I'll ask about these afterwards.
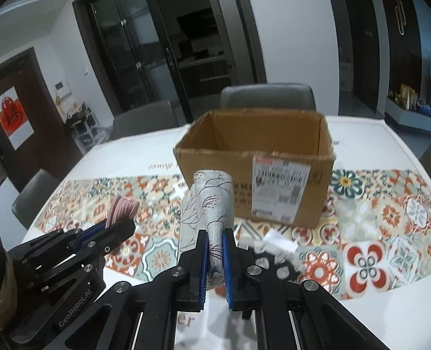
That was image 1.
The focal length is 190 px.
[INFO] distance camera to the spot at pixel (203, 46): 2.9 m
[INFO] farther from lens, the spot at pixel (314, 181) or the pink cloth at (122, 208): the spot at pixel (314, 181)
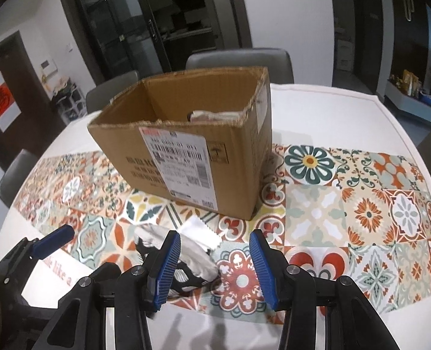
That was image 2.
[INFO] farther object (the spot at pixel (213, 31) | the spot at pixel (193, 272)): the spot at pixel (213, 31)
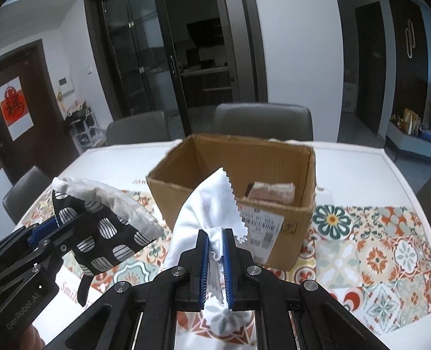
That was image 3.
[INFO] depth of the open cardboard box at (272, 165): 0.3 m
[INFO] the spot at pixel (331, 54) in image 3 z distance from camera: 0.9 m
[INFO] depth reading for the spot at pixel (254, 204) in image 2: 0.2 m
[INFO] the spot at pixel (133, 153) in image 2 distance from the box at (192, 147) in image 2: 0.1 m
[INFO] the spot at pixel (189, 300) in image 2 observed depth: 0.2 m
